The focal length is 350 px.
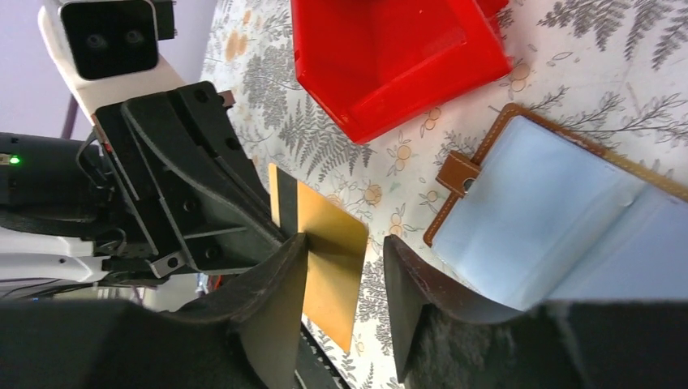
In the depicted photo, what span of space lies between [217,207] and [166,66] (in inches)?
3.85

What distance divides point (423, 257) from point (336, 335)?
10.6 centimetres

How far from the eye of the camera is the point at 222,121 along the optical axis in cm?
19.5

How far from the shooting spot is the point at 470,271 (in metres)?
0.202

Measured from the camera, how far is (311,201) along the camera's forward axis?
138 mm

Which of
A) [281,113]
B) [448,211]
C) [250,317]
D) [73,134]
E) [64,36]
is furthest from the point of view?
[73,134]

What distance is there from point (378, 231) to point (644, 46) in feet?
0.629

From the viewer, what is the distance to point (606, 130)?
171 mm

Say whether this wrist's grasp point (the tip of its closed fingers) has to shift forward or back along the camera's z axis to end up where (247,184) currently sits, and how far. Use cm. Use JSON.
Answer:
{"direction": "forward", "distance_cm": 2.6}

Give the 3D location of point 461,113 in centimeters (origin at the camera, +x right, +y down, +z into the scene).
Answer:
(7.5, -5.6, 23.2)

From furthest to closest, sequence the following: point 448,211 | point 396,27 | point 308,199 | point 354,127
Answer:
1. point 396,27
2. point 354,127
3. point 448,211
4. point 308,199

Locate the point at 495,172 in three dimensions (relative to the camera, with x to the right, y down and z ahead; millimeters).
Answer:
(82, -15, 193)

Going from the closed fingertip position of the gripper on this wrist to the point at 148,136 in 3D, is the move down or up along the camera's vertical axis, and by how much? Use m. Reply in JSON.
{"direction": "up", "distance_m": 0.049}

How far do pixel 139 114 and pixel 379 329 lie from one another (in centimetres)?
21.8

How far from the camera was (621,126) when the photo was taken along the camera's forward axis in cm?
16.7

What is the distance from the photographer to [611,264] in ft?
0.497

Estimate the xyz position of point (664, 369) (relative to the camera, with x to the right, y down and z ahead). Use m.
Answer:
(0.027, 0.014, 0.029)

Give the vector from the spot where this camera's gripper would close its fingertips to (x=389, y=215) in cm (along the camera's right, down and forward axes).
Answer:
(3.4, -0.5, 12.4)

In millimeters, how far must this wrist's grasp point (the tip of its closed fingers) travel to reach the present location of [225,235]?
76

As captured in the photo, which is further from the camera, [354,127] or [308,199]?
[354,127]

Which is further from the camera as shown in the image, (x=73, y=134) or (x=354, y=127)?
(x=73, y=134)

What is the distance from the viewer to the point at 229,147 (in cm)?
19.4

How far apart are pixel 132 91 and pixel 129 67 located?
1.3 cm

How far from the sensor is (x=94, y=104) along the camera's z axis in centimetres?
18.2

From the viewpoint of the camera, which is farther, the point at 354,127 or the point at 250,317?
the point at 354,127

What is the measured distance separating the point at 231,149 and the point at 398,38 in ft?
0.538

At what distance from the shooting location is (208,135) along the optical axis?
0.613ft
